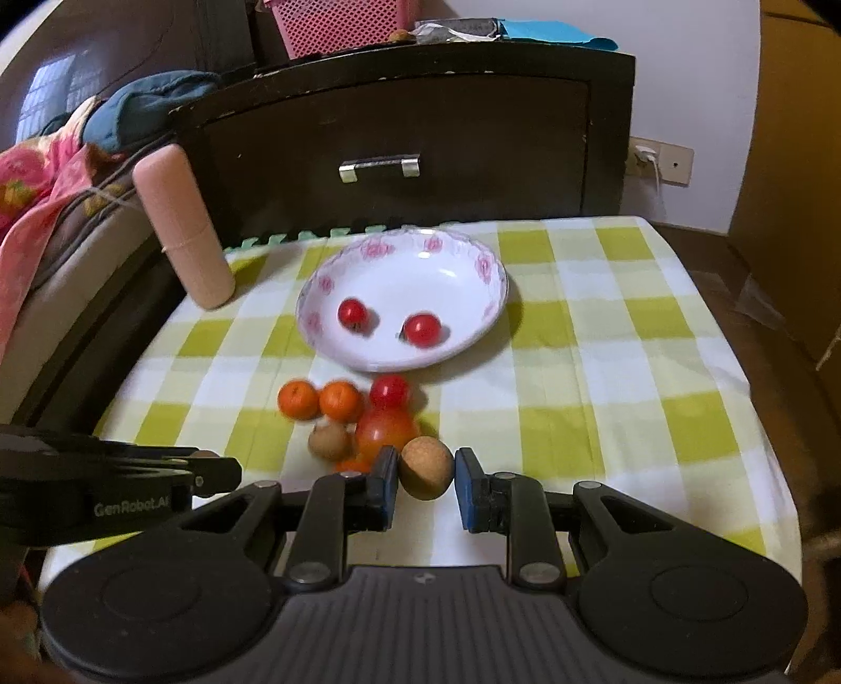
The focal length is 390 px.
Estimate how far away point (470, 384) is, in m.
0.291
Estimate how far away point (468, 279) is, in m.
0.350
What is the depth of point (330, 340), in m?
0.317
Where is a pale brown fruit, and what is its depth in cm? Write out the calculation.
Position in the image: (328, 442)
Opposite edges: (309, 435), (350, 446)
Span in the image = √((350 - 309)² + (446 - 435)²) = 42 px
Actual span ≈ 2.9 cm
Depth = focal length · actual span / span in the image = 390 · 2.9 / 42 = 26.9 cm
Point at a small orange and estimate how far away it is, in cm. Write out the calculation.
Position in the image: (296, 398)
Opposite edges: (298, 379), (298, 420)
Span in the image = 420 - 379 = 41 px
Actual span ≈ 3.0 cm
Depth = focal length · actual span / span in the image = 390 · 3.0 / 41 = 28.5 cm
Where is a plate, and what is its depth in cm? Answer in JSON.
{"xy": [404, 271], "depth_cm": 37.4}
